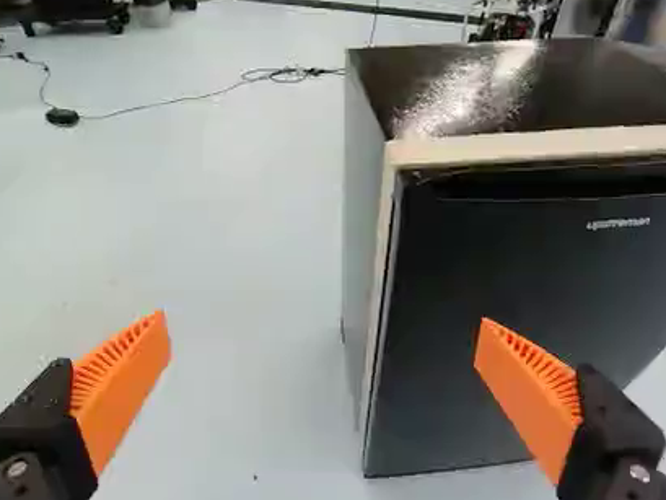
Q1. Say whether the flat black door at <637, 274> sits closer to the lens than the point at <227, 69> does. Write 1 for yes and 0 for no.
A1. 1

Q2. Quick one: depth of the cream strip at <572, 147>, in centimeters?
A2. approx. 40.2 centimeters

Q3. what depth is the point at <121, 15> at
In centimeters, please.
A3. approx. 345.0 centimeters

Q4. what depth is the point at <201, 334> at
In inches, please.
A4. approx. 44.1 inches

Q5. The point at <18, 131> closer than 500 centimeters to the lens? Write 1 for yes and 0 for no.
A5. 1

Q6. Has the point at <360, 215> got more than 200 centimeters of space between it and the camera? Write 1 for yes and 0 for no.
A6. 0

